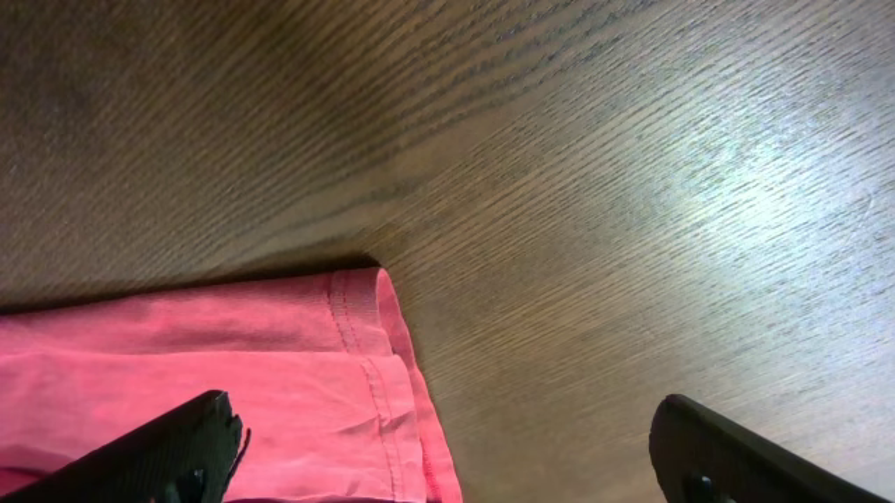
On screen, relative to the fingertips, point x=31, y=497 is lower.
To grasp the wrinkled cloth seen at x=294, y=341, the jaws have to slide left.
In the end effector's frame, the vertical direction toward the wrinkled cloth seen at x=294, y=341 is down.
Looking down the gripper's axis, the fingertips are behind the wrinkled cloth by 0.090 metres.
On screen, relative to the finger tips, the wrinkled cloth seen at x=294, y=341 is higher.
